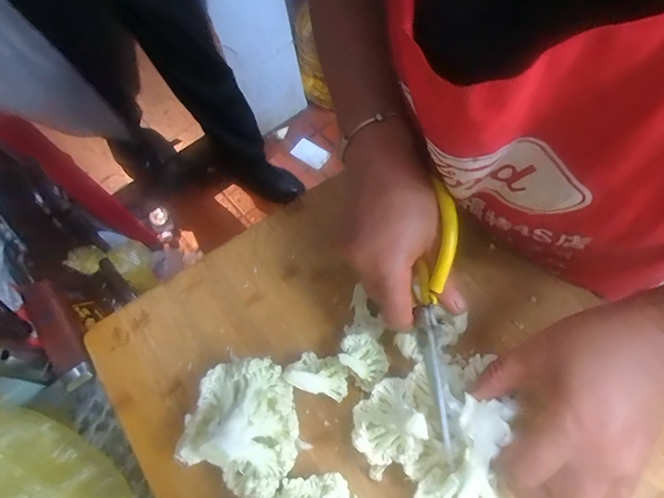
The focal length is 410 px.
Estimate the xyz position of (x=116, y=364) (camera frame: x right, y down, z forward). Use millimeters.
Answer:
(-189, 103, 376)

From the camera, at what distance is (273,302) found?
0.383 metres

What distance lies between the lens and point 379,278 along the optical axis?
28.4cm

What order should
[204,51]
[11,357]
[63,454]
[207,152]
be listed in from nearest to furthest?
[63,454]
[11,357]
[204,51]
[207,152]

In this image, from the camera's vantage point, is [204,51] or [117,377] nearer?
[117,377]

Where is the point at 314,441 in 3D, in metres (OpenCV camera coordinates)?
(-0.014, 0.157, 0.331)

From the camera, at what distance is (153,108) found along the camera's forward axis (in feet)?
4.519

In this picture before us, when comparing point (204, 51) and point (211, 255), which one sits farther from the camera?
point (204, 51)

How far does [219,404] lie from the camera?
12.40 inches

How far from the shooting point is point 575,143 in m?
0.205

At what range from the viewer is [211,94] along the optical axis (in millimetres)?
1225

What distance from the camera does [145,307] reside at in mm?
397

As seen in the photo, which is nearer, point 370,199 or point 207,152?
point 370,199

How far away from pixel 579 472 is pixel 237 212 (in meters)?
1.281

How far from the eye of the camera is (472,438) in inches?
10.21

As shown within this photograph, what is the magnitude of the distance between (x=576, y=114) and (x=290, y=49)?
1.313 metres

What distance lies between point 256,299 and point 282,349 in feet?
0.180

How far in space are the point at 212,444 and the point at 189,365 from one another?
0.109 meters

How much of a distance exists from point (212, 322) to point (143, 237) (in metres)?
1.074

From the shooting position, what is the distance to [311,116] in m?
1.502

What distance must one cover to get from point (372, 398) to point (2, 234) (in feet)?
2.202

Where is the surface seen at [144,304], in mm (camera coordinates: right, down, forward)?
(-175, 53, 398)

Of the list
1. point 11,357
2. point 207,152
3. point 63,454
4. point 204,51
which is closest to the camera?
point 63,454
